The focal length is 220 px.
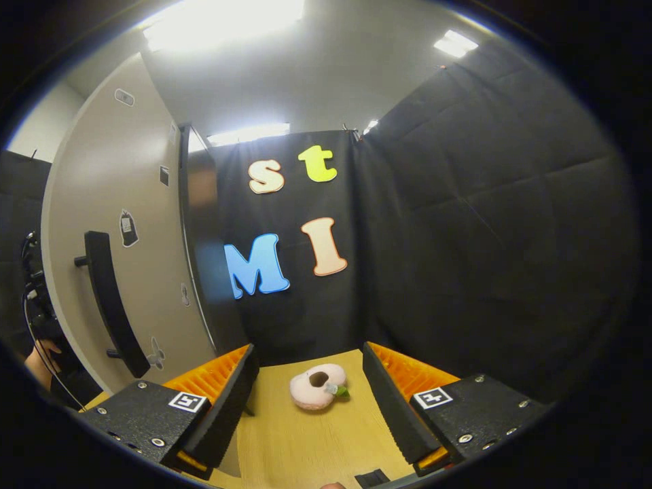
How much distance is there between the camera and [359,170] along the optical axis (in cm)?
108.8

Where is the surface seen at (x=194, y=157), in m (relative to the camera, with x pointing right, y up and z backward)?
(-0.326, 0.253, -0.434)

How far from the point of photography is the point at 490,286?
1.715 ft

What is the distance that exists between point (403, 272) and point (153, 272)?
847 mm

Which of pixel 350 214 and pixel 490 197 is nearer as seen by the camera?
pixel 490 197

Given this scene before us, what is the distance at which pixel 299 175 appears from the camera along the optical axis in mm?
1075

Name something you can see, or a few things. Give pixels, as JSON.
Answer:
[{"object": "light wooden tabletop", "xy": [293, 448]}]

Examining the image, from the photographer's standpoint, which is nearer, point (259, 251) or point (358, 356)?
point (358, 356)

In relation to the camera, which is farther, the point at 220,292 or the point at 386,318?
the point at 386,318

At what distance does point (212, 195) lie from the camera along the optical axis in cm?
61.7

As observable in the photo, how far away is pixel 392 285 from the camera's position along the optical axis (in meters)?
0.903

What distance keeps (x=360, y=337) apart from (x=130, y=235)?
3.309ft

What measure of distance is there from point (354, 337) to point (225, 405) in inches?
38.75

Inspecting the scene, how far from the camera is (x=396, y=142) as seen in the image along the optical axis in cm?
84.1

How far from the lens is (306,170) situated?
1.094 metres

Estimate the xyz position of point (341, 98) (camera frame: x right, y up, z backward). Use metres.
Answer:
(0.212, 1.758, -1.803)

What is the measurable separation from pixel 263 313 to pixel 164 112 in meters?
0.927

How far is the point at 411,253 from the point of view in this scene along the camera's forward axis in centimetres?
81.7
